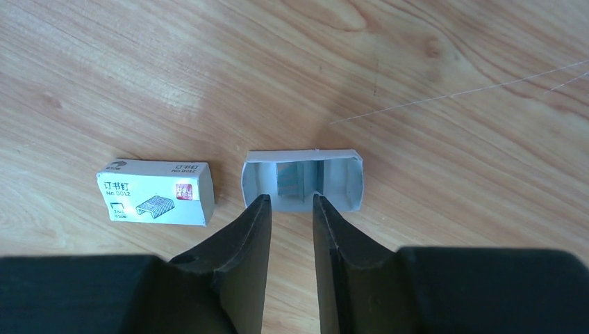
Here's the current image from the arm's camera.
| farther item, point x=281, y=266 vs point x=437, y=65 | point x=281, y=266 |
| 3D dist point x=437, y=65 to point x=113, y=37 | 146 millimeters |
| depth at point x=113, y=37 | 133 millimeters |
